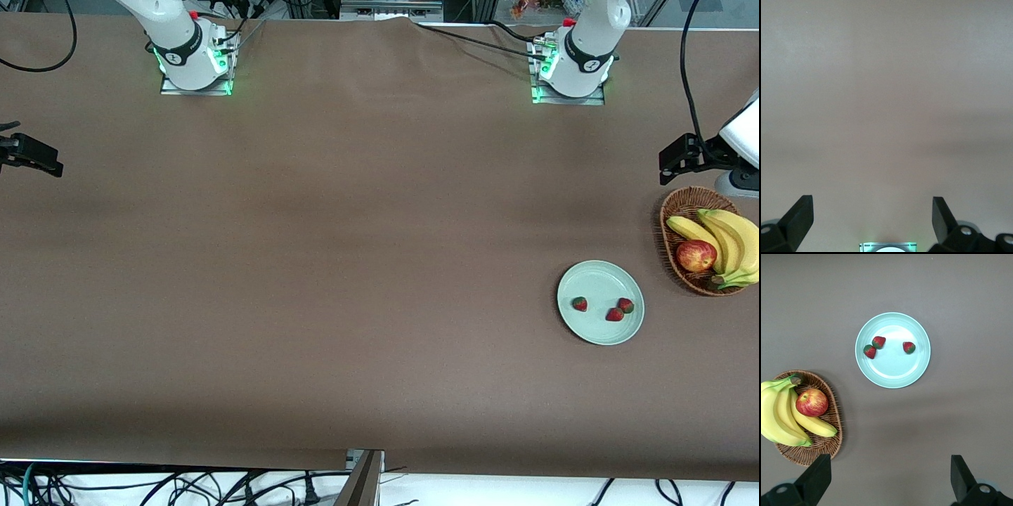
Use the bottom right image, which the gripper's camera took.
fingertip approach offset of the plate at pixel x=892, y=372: 39.9 cm
